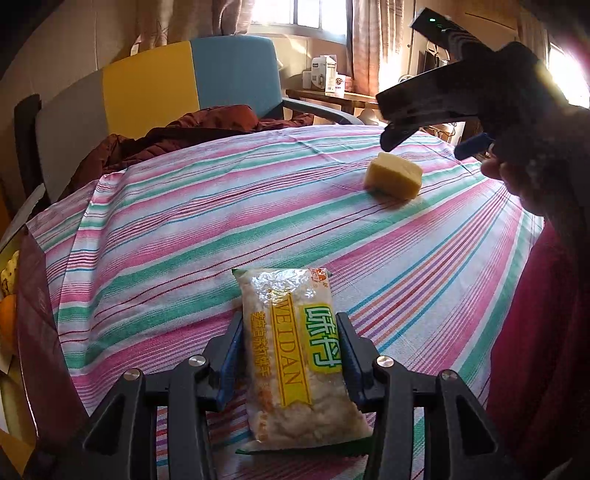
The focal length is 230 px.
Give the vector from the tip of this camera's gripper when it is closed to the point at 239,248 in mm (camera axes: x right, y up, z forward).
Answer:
(-38, 42, 39)

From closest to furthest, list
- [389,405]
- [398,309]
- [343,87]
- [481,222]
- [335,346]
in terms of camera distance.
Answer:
[389,405] → [335,346] → [398,309] → [481,222] → [343,87]

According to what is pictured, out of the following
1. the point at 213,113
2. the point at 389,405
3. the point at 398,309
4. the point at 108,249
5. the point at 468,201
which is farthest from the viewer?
the point at 213,113

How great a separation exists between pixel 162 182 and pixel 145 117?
67.8 cm

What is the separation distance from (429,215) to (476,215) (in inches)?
3.98

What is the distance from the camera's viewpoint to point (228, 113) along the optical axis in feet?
1.496

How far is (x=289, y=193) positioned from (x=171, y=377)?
0.675ft

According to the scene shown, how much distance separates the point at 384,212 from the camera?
0.705 feet

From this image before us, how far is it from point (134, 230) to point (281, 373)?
0.631 feet

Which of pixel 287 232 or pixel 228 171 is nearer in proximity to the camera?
pixel 287 232

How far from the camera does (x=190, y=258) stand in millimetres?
159

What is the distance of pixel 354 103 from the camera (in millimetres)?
780

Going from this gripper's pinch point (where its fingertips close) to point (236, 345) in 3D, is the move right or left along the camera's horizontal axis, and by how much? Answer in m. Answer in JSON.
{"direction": "left", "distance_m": 0.023}

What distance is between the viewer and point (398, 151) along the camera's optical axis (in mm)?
372

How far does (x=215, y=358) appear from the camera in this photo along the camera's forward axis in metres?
0.079

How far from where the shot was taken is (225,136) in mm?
425

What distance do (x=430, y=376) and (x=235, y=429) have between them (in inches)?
3.49

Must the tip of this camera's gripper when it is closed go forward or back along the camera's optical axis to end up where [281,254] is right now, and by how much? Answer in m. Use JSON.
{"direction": "forward", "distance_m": 0.036}

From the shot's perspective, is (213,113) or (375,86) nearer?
(213,113)

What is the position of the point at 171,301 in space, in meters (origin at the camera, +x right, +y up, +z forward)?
(-0.077, -0.028, 0.132)

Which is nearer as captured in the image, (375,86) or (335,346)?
(335,346)

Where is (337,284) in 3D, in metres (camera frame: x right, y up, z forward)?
(0.031, -0.017, 0.148)

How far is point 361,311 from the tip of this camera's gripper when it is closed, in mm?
45

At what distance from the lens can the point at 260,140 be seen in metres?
0.360

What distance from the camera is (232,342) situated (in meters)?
0.091

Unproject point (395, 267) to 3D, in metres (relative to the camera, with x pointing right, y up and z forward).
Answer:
(0.080, -0.007, 0.160)

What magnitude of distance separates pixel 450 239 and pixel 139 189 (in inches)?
14.66
